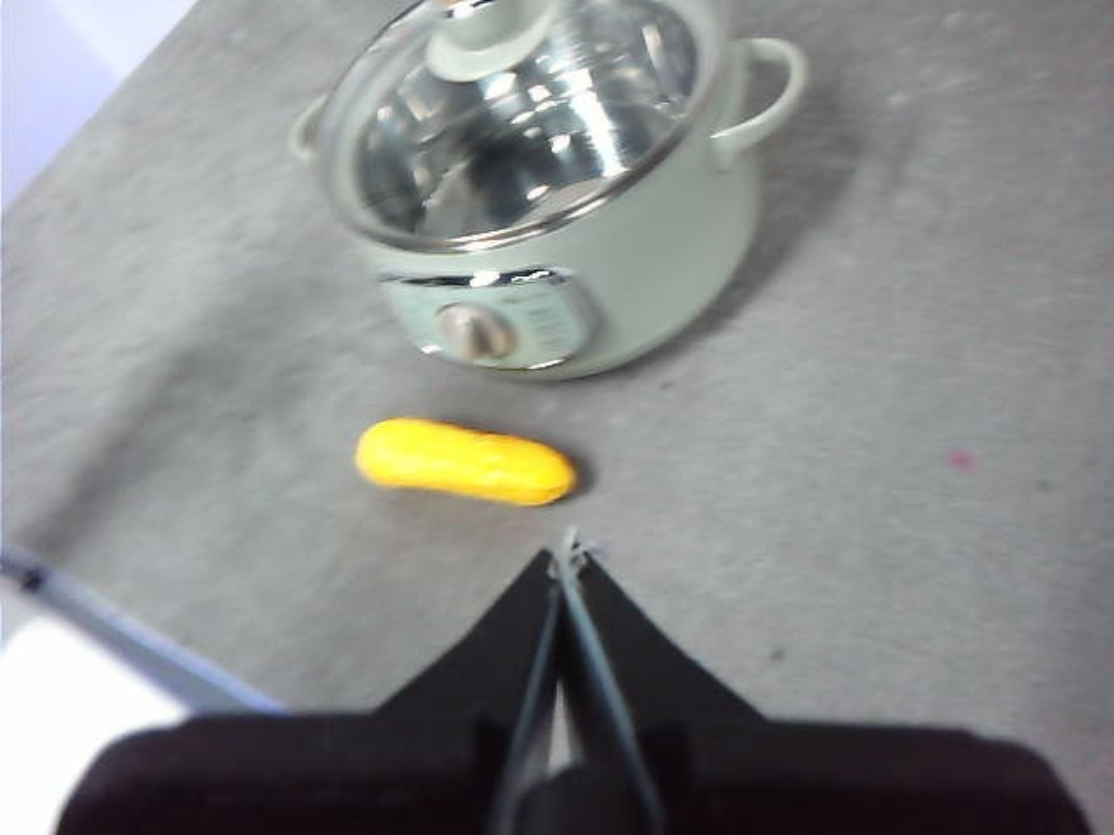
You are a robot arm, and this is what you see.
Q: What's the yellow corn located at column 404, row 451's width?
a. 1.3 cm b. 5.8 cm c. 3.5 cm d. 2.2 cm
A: c. 3.5 cm
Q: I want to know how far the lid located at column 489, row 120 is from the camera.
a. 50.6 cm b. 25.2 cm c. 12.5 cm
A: a. 50.6 cm
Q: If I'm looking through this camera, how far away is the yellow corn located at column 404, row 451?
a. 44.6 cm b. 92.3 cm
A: a. 44.6 cm
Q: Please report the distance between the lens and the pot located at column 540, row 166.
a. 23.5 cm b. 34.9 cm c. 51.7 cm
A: c. 51.7 cm
